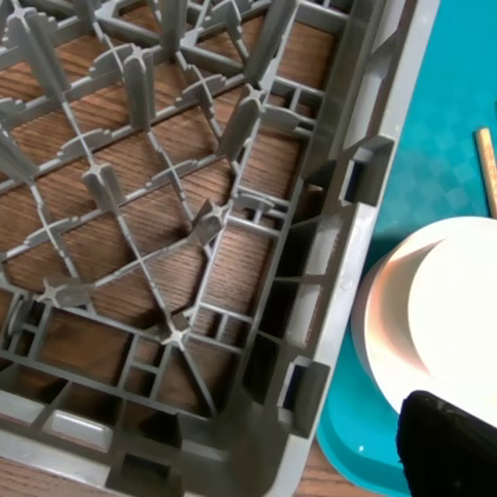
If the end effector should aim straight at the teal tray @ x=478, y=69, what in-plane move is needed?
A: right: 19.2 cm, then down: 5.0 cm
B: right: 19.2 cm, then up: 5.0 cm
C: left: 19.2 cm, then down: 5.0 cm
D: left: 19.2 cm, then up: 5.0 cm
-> B: right: 19.2 cm, then up: 5.0 cm
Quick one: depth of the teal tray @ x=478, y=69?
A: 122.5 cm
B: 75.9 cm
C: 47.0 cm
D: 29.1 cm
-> D: 29.1 cm
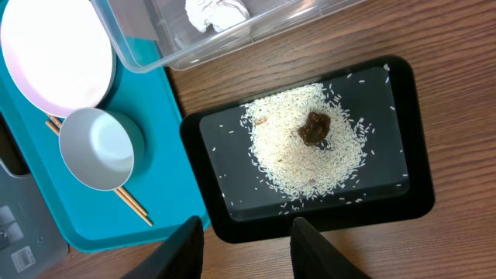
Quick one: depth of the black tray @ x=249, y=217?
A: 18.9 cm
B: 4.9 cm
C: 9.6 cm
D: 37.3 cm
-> D: 37.3 cm
